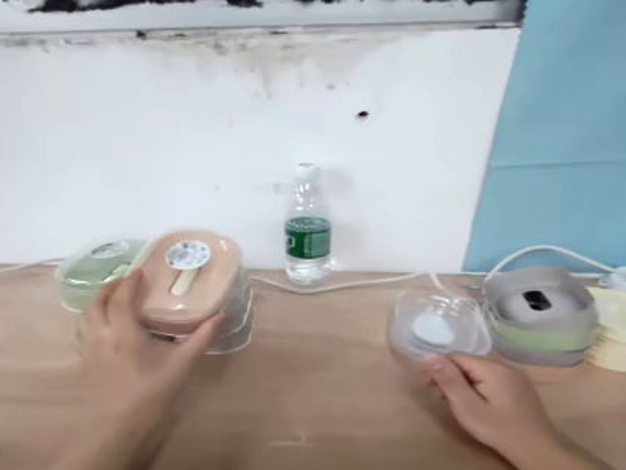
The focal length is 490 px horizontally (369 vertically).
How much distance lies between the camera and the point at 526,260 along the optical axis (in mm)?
721

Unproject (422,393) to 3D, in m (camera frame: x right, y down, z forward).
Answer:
(0.107, 0.208, 0.487)

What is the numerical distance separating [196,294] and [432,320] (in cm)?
26.6

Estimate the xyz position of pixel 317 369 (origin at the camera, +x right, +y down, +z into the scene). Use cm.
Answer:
(0.4, 19.4, 52.6)

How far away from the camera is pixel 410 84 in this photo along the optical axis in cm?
58.7

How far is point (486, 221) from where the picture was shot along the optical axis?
69.0 centimetres

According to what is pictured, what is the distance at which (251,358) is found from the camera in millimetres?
544

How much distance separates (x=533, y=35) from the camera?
0.551m

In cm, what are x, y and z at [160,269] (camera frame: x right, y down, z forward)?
(-14.5, 4.3, 45.0)

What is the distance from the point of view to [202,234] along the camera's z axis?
47.2 cm

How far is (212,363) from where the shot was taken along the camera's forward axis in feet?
1.795

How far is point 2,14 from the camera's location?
0.586 m

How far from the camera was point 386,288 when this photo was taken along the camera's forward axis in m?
0.663

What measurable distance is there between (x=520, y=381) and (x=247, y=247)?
0.422m
